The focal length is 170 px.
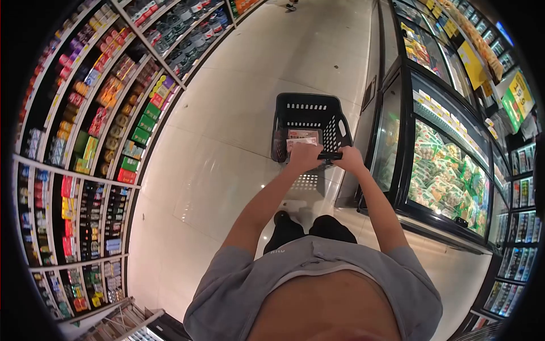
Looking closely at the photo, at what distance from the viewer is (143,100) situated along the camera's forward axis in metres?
1.026

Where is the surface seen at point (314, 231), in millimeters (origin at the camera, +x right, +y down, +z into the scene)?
(178, 275, 858)

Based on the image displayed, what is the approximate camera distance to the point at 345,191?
1.273 m

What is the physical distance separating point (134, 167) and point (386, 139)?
79.96 inches

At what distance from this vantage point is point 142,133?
3.907ft

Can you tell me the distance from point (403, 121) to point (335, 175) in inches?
30.72

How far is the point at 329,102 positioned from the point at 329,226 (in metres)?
0.738

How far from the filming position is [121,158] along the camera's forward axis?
103.8 cm

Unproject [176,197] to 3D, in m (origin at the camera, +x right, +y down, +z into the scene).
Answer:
(-0.918, 0.177, 1.341)

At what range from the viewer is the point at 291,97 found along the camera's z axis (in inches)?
37.16

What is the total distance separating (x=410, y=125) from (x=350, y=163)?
0.365 metres

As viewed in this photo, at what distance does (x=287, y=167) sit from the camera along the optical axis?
0.496m

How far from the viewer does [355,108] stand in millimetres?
1352

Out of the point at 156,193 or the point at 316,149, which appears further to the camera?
the point at 156,193

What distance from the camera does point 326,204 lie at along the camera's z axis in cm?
128.1

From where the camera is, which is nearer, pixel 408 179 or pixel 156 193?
pixel 408 179

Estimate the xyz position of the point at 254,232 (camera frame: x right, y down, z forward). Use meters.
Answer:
(-0.054, 0.118, 0.363)

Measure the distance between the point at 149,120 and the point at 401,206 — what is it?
189.0 centimetres

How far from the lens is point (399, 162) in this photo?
21.27 inches

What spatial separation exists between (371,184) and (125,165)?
5.742ft
